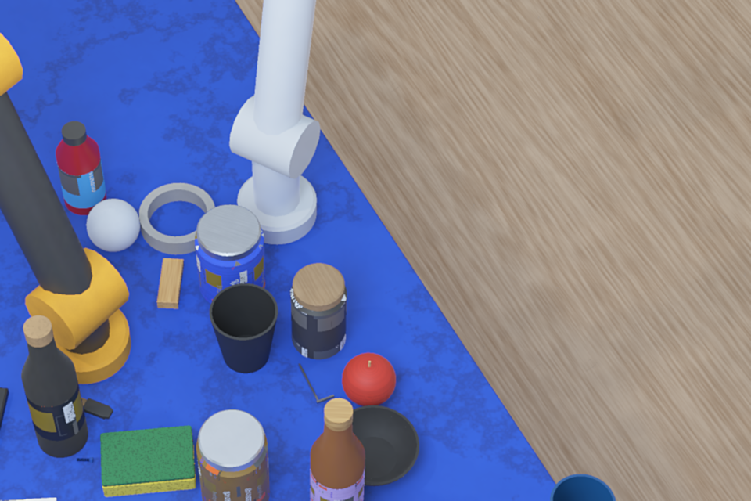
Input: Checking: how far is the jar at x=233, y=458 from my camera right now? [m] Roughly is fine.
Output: ~1.9 meters
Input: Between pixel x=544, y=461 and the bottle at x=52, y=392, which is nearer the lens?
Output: the bottle at x=52, y=392
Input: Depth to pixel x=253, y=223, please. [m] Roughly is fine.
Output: ~2.1 meters
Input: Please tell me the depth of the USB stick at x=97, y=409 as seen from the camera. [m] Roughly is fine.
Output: ~2.1 meters
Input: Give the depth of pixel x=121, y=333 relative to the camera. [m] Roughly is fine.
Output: ~2.1 meters
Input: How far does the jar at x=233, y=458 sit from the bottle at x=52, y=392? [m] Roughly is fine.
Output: ~0.2 meters
